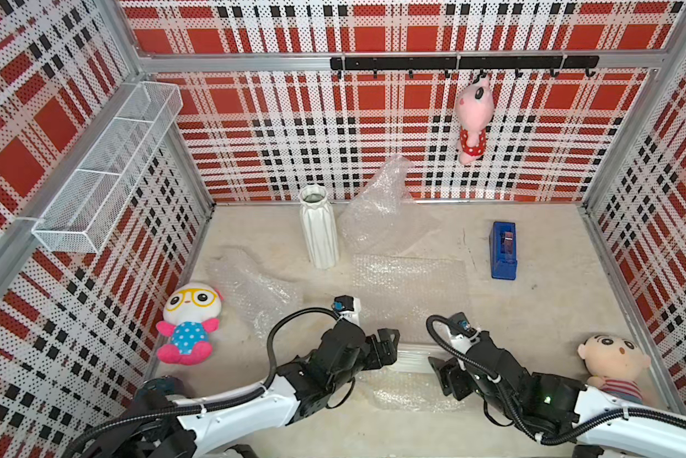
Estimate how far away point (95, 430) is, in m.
0.416
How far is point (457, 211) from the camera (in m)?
1.241
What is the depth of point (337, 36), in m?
0.890
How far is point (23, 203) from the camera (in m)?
0.638
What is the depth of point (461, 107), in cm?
93.3
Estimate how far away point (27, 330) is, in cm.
64.5
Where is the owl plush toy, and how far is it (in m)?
(192, 310), 0.927 m
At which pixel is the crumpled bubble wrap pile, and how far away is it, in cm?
(384, 218), 120.0 cm
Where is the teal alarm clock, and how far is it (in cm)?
(169, 384), 80.5 cm
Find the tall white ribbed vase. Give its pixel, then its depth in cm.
(319, 228), 96.8 cm
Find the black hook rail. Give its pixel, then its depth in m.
(376, 63), 0.898 m
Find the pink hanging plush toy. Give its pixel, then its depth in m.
(474, 105), 0.918 m
